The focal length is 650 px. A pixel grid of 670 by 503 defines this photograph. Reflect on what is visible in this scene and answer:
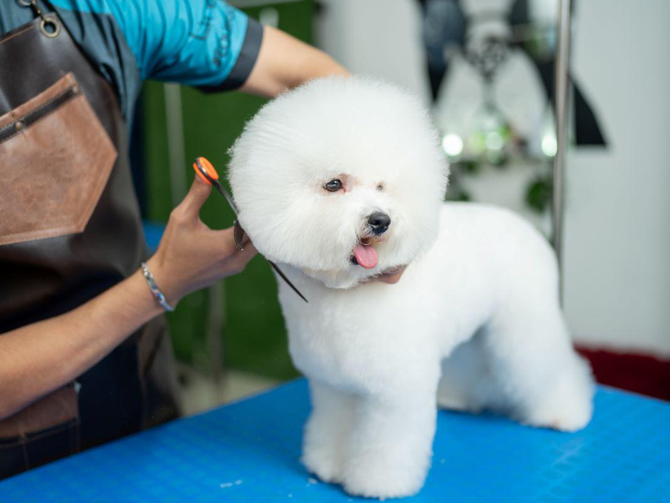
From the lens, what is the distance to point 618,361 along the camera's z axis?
6.89 ft

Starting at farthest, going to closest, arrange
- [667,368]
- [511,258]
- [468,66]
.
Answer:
[468,66]
[667,368]
[511,258]

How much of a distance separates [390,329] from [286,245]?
0.17 metres

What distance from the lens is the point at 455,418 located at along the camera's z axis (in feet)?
3.43

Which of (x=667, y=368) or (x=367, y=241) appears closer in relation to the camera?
(x=367, y=241)

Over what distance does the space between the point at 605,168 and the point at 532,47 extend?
0.48 meters

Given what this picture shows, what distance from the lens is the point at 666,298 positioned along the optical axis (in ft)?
6.79

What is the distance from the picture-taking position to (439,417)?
1051mm

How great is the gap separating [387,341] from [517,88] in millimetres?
1775

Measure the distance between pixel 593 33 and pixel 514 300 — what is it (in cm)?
151

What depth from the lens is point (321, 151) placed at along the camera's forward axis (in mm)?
634

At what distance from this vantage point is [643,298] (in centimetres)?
212

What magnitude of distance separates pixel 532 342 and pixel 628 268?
4.47 feet

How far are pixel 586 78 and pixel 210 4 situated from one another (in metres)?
1.57

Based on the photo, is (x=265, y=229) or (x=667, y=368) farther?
(x=667, y=368)

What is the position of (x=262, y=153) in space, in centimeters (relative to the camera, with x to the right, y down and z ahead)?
(-7, -10, 65)

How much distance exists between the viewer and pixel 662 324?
2.09 m

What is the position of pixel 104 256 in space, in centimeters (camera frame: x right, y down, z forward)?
(-31, 1, 87)

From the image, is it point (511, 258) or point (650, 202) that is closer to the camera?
point (511, 258)

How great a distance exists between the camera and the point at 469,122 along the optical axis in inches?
94.5

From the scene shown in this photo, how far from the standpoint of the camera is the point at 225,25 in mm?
941

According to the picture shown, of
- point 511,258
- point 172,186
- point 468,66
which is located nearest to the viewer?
point 511,258

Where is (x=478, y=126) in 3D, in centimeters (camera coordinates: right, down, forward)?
(52, -45, 237)
